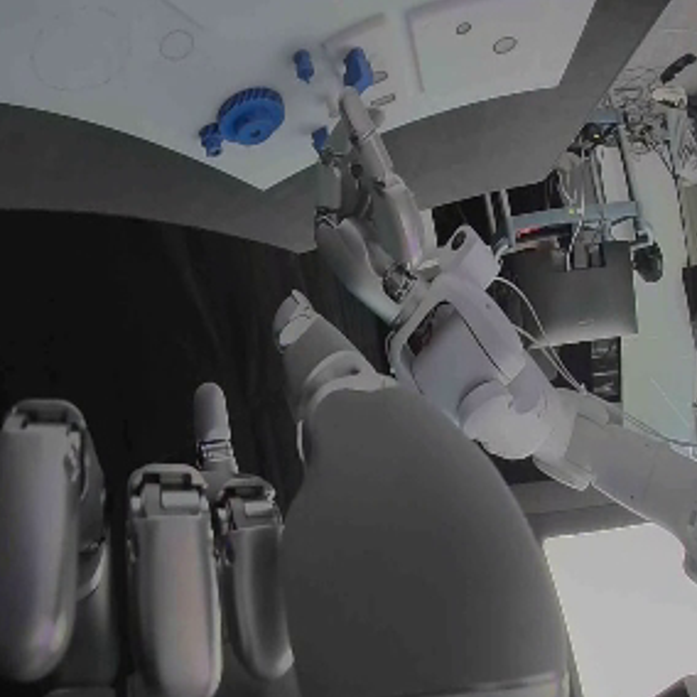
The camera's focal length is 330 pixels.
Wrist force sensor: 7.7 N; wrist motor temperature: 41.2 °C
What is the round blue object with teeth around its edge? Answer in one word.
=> Gear
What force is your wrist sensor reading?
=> 7.7 N
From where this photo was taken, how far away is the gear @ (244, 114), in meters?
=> 0.262 meters
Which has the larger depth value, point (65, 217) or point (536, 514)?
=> point (536, 514)
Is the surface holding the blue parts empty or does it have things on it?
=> It has things on it
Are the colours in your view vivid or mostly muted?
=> They are mostly muted and greyish, apart from the blue parts.
